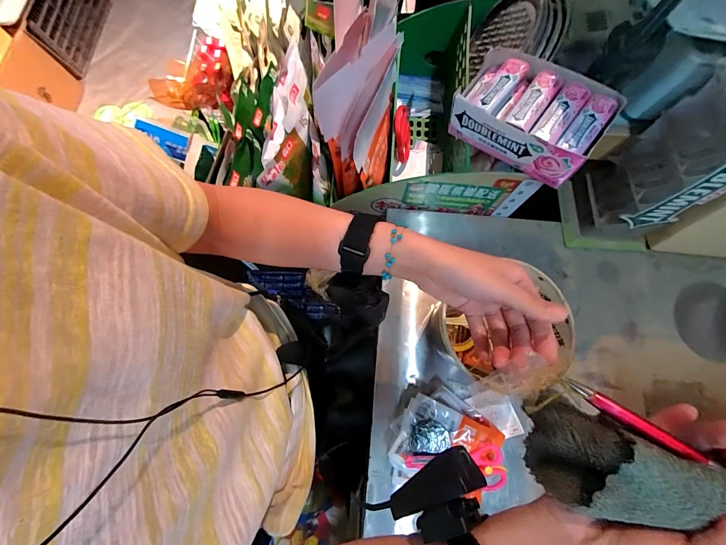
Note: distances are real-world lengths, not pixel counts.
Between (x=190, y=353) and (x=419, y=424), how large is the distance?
315mm

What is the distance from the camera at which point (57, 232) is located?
15.3 cm

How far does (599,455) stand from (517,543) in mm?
79

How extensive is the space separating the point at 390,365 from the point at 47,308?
1.272ft

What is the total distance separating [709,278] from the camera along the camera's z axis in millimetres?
502

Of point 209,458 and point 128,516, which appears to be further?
point 209,458

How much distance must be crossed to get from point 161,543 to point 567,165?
46.3cm

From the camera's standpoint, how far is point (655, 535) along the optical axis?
18.1 cm

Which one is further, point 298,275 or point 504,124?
point 298,275

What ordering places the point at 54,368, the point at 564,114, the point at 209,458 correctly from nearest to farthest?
the point at 54,368 → the point at 209,458 → the point at 564,114

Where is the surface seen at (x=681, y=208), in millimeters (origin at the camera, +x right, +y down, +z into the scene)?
(420, -84, 416)

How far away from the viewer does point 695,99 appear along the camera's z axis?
0.374m

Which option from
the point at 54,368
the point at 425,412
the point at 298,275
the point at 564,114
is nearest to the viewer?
the point at 54,368

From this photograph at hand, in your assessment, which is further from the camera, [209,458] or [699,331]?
[699,331]

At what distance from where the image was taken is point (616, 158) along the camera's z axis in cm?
47.2

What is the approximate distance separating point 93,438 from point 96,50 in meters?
2.143

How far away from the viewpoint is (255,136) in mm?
596

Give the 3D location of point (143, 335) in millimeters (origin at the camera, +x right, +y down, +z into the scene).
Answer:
(-123, 35, 177)

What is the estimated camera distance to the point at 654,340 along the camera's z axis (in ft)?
1.617

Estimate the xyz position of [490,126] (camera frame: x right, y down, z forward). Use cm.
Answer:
(15.3, -17.4, 37.7)

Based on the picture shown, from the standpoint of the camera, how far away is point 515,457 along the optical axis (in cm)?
44.1

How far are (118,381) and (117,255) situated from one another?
0.068 m

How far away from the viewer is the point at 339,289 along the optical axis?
30.2 centimetres
